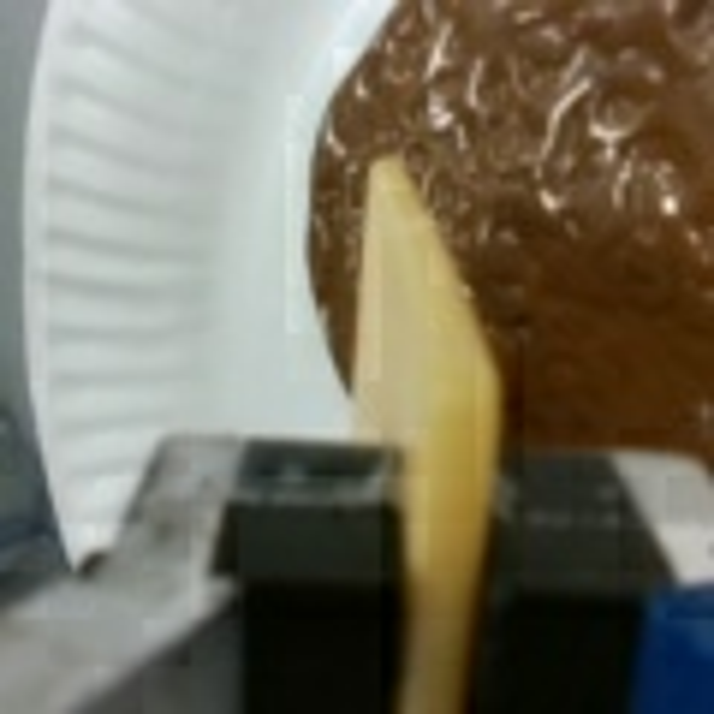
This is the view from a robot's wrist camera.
Estimate the distance between the camera and the spot at (68,330). Give it in centimetres. Answer in JSON.
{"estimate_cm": 16.9}
Estimate the distance between the camera and the dark brown round patty located at (568,223). Give it in centimetres. Answer in JSON.
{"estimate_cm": 10.7}
Estimate the distance between the camera and the spot at (336,383). Give it in centimetres. Answer in JSON.
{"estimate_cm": 15.9}
Estimate the distance between the camera and the spot at (330,20). Give it in centimetres. Answer in JSON.
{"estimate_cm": 14.2}
Estimate the distance between the camera and the spot at (246,306). Give it in centimetres. Answer in JSON.
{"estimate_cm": 16.4}
